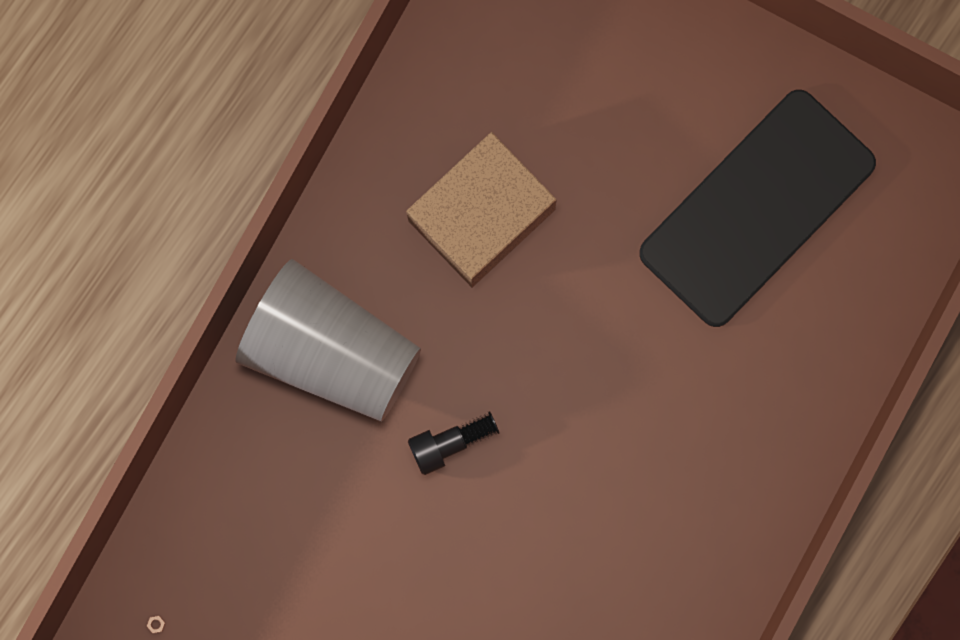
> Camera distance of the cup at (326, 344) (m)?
1.52
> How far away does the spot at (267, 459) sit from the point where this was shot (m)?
1.58
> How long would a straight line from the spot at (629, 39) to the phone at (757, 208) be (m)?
0.14
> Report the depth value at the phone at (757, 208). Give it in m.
1.59
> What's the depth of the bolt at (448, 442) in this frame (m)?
1.56
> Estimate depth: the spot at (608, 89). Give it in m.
1.61
